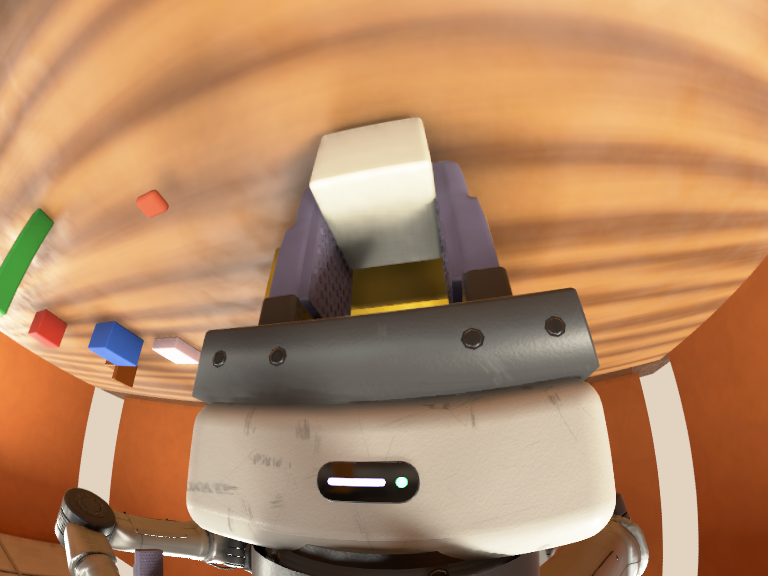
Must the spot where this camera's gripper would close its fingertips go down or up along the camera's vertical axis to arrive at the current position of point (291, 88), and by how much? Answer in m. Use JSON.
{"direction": "up", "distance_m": 0.040}

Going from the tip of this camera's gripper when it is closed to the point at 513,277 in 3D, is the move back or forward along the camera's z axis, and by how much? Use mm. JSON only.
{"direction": "forward", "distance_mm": 71}

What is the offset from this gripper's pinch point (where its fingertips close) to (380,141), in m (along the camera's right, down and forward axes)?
(-0.003, -0.016, -0.029)

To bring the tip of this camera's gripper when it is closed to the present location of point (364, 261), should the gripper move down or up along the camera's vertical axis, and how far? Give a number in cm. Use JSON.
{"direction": "down", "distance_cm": 2.2}

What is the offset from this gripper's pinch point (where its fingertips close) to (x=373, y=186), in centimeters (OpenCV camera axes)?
(-0.5, 0.2, -3.3)

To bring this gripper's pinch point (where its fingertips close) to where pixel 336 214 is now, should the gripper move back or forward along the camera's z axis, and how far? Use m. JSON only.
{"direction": "back", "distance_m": 0.024}

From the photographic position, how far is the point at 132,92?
8.6cm

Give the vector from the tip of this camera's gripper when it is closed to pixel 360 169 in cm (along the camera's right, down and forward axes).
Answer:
(-0.9, -0.3, -3.6)

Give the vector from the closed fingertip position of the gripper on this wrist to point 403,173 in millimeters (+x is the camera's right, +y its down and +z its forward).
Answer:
(4, -1, -38)

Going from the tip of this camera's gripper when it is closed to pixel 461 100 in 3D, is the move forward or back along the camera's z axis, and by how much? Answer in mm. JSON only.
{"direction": "back", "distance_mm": 24}

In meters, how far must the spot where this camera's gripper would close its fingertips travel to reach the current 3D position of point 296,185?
0.04

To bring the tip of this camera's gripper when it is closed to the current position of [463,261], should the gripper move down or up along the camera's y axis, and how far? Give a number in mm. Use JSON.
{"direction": "down", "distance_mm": 26}

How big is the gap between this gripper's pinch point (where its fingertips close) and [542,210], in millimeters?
83

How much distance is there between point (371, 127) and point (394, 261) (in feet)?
0.17

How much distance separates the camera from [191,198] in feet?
0.45

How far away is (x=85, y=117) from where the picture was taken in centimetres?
8.8

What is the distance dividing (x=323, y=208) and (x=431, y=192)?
35 millimetres

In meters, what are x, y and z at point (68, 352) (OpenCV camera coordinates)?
(-0.576, 0.118, 0.378)

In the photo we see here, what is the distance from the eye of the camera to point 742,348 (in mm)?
1421

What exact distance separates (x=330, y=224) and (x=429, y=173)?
3.8 centimetres
